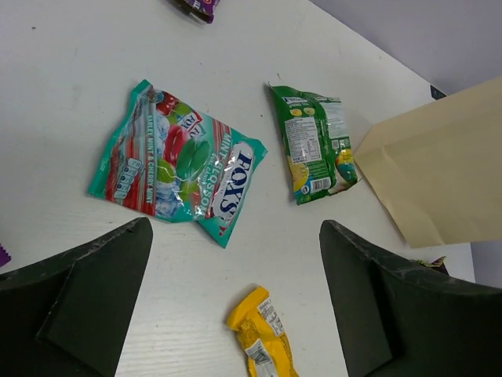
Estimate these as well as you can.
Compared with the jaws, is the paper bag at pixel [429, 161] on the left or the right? right
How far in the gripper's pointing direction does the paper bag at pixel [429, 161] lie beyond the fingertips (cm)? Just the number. 23
